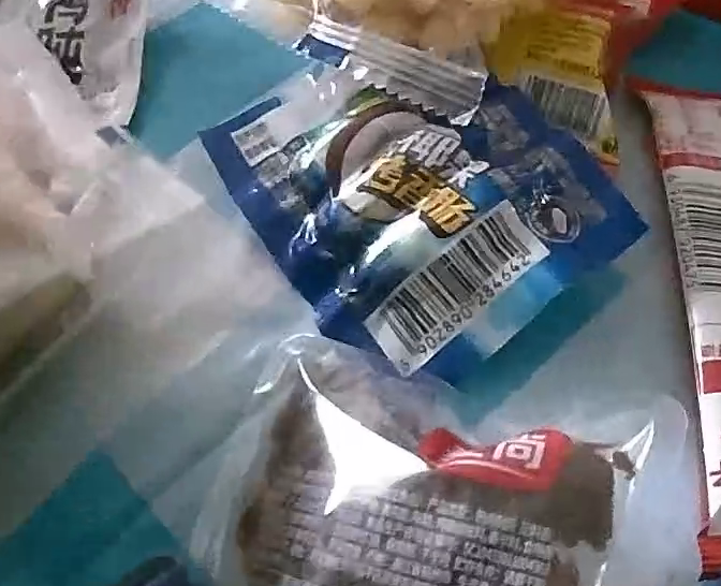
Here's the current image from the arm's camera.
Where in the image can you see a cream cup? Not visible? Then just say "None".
None
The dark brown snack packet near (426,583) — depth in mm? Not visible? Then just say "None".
Close to 134 mm.
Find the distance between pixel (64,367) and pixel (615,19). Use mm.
Looks like 161 mm.
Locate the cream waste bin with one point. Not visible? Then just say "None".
None
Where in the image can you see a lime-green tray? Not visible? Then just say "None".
None
